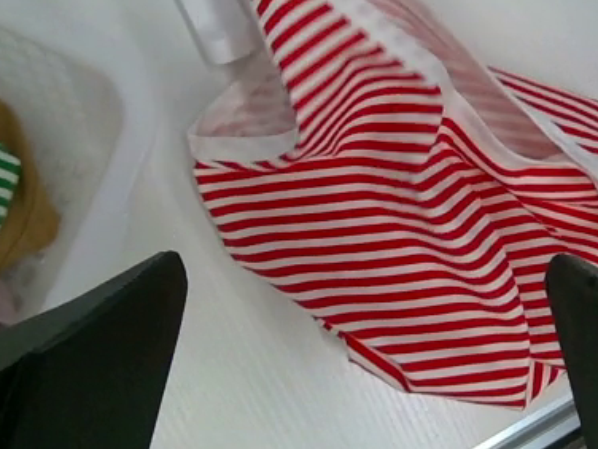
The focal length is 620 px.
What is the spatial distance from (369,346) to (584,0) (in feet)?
0.892

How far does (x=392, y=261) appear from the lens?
0.309 meters

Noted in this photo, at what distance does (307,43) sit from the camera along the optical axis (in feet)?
0.978

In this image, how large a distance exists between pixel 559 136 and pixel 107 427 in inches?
11.51

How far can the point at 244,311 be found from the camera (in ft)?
1.189

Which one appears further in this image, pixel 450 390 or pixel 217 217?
pixel 217 217

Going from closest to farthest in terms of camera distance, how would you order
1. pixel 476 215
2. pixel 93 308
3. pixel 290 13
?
pixel 93 308, pixel 290 13, pixel 476 215

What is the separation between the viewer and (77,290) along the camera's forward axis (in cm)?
25.7

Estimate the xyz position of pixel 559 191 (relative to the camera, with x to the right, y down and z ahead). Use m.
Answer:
(0.147, -0.018, 0.335)

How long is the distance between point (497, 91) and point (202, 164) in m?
0.171

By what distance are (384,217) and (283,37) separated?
10.1 centimetres

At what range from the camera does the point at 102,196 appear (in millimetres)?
260

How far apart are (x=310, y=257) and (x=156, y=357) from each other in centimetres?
18.6

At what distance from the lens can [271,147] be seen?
32.7cm

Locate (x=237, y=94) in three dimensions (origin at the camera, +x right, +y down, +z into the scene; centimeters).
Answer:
(-3.5, -7.6, 36.5)

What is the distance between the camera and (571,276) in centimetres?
13.4

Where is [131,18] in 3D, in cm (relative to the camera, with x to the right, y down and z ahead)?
(-9.6, -12.0, 36.7)

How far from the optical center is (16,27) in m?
0.265

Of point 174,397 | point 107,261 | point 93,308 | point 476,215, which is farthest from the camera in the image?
point 174,397

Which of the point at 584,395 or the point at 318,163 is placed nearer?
the point at 584,395

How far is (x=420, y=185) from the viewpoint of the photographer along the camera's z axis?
31.7 centimetres

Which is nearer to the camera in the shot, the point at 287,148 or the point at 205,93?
the point at 287,148

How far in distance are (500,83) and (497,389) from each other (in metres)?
0.173
